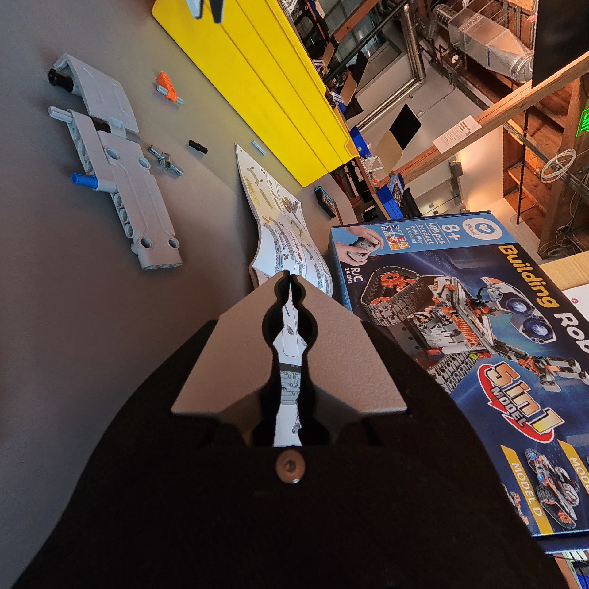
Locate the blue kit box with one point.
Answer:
(462, 319)

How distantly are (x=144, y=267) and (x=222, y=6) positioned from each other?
21.9 cm

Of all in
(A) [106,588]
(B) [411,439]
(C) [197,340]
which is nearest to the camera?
(A) [106,588]

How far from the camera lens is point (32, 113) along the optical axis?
0.389 feet

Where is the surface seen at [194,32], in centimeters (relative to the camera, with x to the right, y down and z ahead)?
(-10.8, -28.4, 26.8)

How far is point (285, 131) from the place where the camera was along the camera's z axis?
35.3cm

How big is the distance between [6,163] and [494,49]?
17.389 feet

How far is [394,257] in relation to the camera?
0.977 feet

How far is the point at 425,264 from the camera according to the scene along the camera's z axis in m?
0.289

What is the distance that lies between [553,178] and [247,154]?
525.2 cm

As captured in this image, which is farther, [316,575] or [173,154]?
[173,154]

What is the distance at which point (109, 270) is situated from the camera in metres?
0.116

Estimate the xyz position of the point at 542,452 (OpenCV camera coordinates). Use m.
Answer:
(0.180, 0.115, 0.180)

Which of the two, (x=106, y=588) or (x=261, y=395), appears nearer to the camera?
(x=106, y=588)

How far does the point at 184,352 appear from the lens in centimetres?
8.2

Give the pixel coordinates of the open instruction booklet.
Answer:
(286, 229)

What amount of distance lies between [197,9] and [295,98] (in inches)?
6.88

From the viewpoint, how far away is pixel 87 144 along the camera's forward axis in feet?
0.384

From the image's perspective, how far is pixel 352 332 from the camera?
0.293 feet
